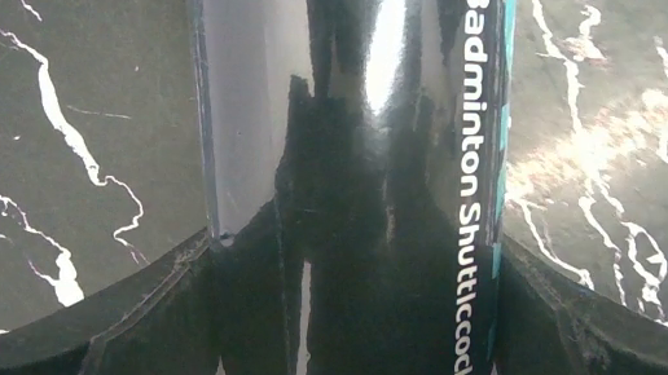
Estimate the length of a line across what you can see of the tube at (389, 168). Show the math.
Real span: about 5.8 cm
Endpoints: (205, 168), (502, 168)
Span in pixels = 502 - 205 = 297 px
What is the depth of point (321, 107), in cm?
9.3
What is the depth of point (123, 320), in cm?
8.5
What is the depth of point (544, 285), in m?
0.10
